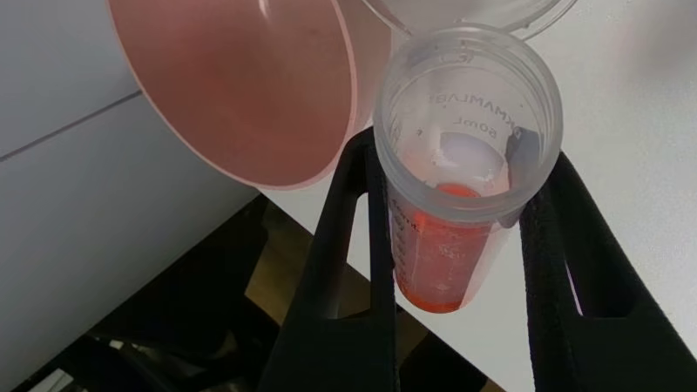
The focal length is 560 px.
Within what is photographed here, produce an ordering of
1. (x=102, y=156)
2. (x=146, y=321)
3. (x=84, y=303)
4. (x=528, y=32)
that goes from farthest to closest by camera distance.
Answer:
(x=146, y=321)
(x=84, y=303)
(x=102, y=156)
(x=528, y=32)

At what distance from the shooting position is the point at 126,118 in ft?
1.591

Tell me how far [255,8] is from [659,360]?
29.3 centimetres

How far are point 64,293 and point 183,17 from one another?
0.402m

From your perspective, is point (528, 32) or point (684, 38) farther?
point (528, 32)

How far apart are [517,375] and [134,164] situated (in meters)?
0.385

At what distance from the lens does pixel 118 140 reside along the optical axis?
1.637ft

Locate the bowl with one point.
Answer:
(228,21)

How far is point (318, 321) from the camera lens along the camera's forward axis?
81 mm

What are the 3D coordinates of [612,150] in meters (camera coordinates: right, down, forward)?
(0.124, -0.021, 0.252)

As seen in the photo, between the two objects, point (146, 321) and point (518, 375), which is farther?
point (146, 321)

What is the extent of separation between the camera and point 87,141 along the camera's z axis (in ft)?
1.526

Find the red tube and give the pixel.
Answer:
(455, 204)

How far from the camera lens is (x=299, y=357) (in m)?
0.077

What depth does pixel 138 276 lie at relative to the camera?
2.424 feet

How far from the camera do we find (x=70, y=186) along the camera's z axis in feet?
1.594

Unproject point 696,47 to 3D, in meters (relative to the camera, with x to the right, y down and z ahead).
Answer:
(0.139, -0.059, 0.207)

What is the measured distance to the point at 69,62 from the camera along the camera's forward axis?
1.280ft

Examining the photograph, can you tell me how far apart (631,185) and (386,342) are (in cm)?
22.3
